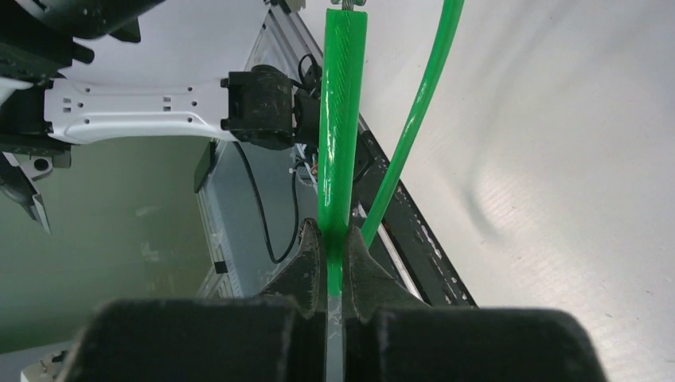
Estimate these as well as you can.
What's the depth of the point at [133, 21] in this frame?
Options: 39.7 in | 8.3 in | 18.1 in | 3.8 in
8.3 in
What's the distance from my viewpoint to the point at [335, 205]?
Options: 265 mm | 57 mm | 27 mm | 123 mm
123 mm
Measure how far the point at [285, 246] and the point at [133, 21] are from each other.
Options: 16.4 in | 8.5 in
16.4 in
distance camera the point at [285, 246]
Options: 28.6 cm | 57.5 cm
57.5 cm
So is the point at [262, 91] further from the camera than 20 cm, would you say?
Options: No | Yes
Yes
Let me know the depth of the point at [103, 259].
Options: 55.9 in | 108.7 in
55.9 in
